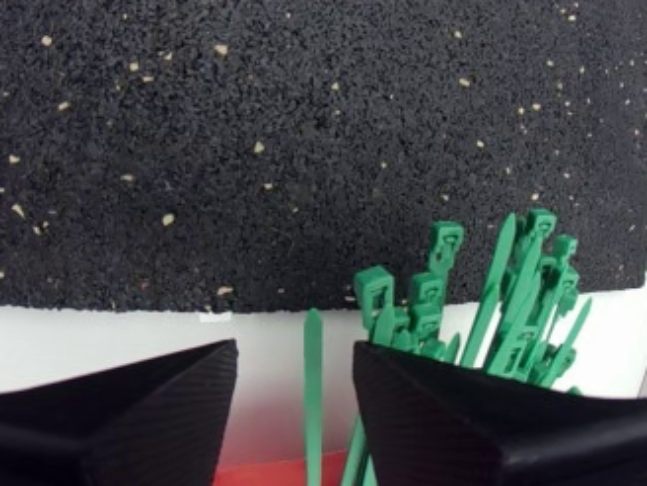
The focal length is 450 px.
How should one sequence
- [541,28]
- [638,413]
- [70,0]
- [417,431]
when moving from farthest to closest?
[541,28] → [70,0] → [417,431] → [638,413]

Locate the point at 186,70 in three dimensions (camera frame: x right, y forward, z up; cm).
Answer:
(-5.4, 16.2, 6.8)

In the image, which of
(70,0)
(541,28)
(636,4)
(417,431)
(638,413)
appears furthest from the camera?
(636,4)

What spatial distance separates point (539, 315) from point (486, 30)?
149mm

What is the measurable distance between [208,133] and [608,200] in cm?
24.8

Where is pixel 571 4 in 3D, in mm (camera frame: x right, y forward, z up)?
(154, 217, 144)

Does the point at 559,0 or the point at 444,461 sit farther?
the point at 559,0

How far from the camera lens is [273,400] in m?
0.214

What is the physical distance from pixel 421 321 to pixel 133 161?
0.122 m

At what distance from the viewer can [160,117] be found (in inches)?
6.39

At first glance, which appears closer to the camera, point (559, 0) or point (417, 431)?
point (417, 431)

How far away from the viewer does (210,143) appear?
0.171 meters

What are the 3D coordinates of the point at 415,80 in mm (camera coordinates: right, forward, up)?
(43, 193, 74)

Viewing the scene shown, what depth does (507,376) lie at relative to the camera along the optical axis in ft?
0.420

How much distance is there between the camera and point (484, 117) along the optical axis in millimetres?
208

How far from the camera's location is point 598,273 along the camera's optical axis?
259 millimetres

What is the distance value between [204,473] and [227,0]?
0.169 metres

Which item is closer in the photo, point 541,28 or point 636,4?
point 541,28

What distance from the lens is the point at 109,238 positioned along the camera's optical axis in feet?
0.541

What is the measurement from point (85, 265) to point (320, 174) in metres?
0.105

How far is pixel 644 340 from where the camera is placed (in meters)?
0.327

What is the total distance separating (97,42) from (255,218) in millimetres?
98

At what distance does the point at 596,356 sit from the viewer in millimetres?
300
